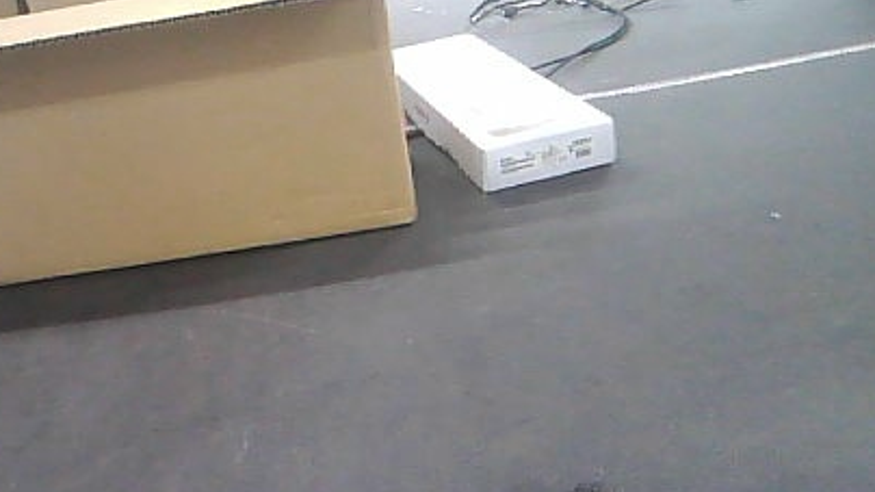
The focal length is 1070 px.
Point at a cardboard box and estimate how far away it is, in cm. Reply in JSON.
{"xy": [206, 118], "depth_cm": 97.3}
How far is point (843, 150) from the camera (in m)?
1.004
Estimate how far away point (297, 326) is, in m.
0.862
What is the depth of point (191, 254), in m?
1.037
